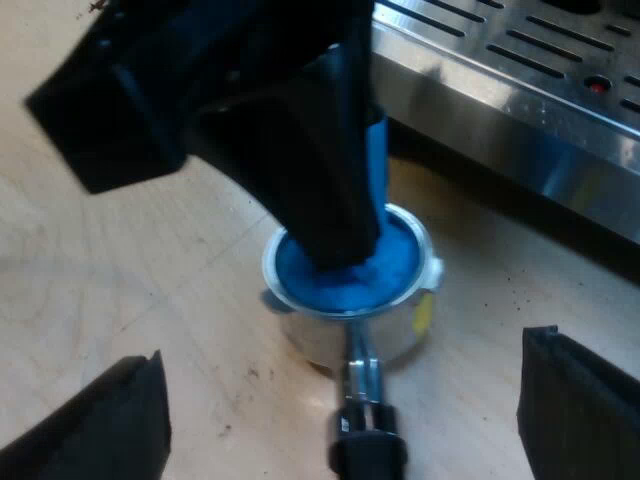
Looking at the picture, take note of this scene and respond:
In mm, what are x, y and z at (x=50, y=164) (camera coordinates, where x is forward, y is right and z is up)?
(317, -143, 45)

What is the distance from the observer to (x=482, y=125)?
258 millimetres

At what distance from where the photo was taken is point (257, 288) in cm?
26.0

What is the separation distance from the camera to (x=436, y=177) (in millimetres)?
299

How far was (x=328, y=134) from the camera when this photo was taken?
0.153 meters

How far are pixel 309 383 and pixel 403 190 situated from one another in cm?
11.1

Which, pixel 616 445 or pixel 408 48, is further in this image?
pixel 408 48

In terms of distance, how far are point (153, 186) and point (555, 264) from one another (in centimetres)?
19.2

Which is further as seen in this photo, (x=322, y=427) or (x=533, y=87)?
(x=533, y=87)

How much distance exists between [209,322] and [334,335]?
2.53 inches

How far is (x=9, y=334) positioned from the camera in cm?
25.0

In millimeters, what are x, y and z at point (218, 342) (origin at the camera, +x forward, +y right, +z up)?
(243, -44, -36)

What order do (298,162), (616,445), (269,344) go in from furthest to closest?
(269,344)
(298,162)
(616,445)

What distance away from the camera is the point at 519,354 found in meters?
0.235

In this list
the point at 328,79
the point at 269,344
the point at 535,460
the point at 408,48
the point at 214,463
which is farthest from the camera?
the point at 408,48

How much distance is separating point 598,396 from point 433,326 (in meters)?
0.163

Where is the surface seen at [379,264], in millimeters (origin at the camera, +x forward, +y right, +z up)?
(211, 18, -5)

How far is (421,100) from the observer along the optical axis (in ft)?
0.896

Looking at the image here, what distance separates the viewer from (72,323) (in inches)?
9.94

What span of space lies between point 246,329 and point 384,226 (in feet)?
0.241

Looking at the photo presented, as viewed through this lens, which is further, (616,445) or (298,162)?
(298,162)

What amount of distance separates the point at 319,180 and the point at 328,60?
4.0 centimetres

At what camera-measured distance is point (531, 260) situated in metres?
0.263
